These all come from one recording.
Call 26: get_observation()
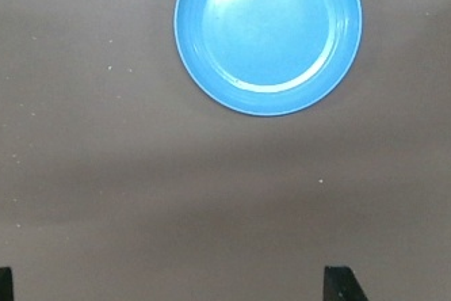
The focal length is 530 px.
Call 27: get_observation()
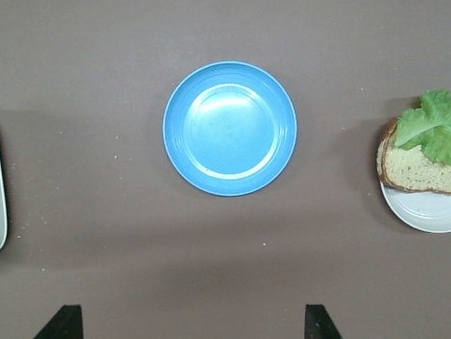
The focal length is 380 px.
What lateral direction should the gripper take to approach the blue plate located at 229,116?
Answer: right
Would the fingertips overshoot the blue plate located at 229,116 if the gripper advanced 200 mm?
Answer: no
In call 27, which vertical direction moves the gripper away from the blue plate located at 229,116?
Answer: down
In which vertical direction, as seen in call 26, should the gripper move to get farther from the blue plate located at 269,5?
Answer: down
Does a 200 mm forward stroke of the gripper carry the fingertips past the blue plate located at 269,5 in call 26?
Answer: no
